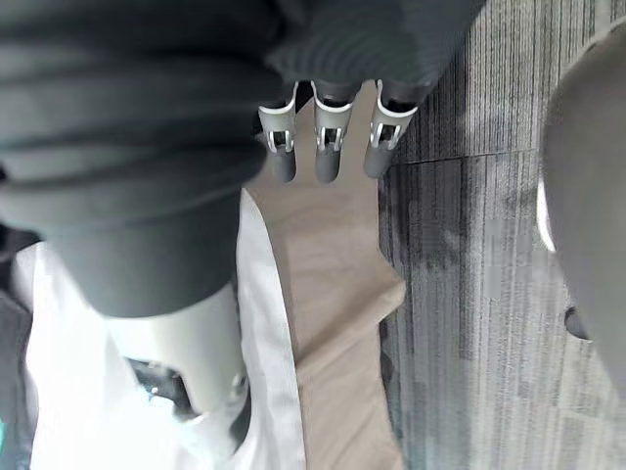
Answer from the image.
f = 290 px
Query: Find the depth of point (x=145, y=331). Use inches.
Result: 2.5 inches
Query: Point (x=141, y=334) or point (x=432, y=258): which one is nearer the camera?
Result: Point (x=141, y=334)
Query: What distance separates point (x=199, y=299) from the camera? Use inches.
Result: 2.5 inches
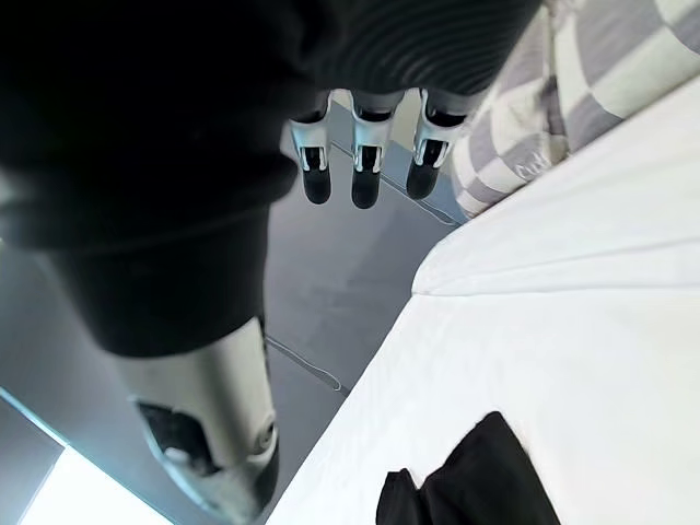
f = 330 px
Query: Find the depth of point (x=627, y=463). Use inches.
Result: 4.8 inches
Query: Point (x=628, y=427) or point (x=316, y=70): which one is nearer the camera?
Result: Point (x=316, y=70)
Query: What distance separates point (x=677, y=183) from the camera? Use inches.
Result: 6.5 inches
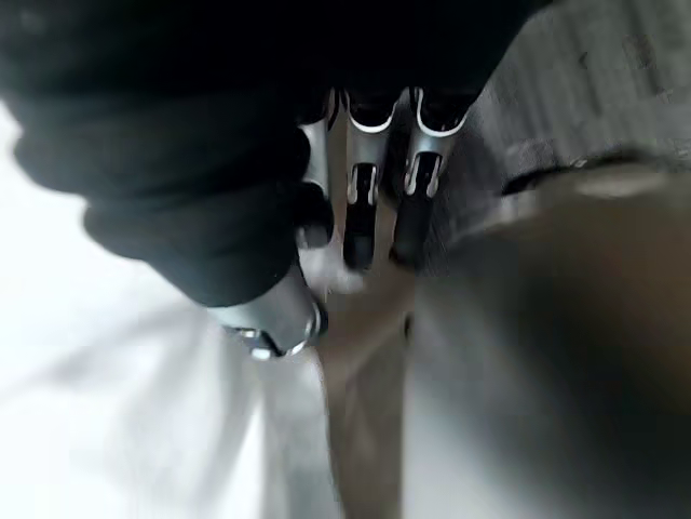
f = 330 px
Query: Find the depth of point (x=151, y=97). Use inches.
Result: 1.7 inches
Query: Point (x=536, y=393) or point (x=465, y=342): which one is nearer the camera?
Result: Point (x=536, y=393)
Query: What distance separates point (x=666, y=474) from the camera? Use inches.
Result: 3.7 inches
